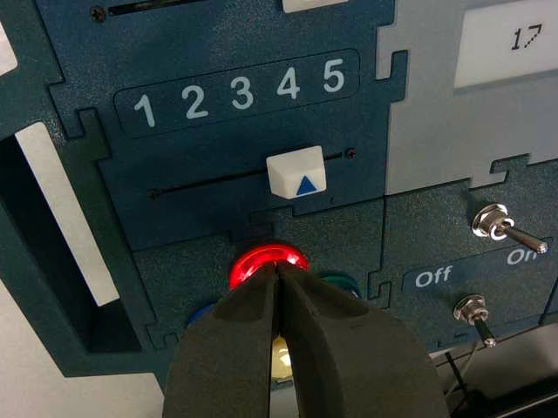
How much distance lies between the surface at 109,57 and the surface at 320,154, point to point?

0.069m

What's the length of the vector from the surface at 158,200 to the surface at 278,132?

0.047m

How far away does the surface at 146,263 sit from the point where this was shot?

0.138m

